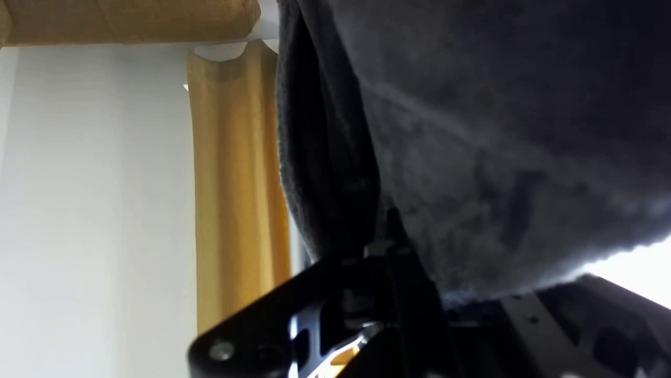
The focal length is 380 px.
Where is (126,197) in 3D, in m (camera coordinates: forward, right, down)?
(1.261, -0.696, 0.023)

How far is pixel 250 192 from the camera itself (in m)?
1.056

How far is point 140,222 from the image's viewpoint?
1243mm

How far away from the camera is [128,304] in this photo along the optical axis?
1189mm

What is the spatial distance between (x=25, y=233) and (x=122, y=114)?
48.4 centimetres

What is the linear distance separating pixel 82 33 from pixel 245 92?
1.454 feet

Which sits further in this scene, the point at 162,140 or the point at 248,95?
the point at 162,140

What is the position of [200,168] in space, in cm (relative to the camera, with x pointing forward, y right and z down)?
(110.5, -39.7, -6.3)

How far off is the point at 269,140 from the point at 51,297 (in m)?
0.853

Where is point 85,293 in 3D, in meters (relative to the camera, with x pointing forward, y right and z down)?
(1.194, -0.784, 0.318)

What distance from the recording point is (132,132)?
131.0 cm

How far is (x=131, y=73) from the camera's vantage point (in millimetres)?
1362

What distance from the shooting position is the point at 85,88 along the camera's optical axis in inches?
53.31

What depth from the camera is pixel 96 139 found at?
1307 mm

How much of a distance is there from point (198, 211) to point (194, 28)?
0.503 meters

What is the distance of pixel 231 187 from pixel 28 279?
72.8 cm

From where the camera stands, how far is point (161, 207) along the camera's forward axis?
1.255 metres

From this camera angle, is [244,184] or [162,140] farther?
[162,140]

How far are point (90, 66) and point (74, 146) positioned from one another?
0.300 metres

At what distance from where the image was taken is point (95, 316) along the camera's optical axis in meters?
1.180

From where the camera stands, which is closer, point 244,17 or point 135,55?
point 244,17
